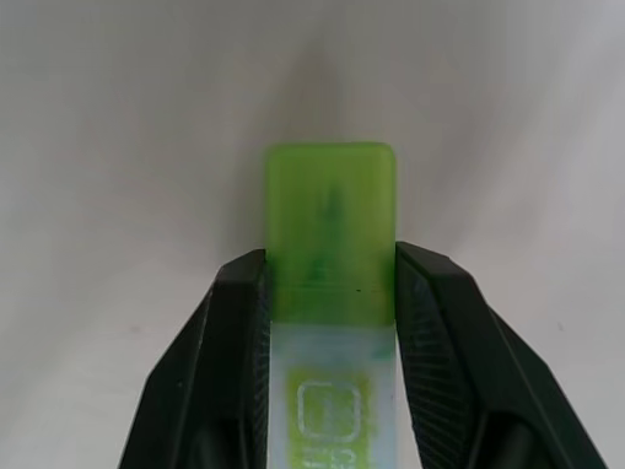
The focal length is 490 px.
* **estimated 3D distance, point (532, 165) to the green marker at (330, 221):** 0.050 m
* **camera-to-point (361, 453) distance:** 0.093 m
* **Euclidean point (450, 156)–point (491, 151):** 0.009 m
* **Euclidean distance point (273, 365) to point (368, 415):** 0.020 m
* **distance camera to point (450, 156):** 0.105 m
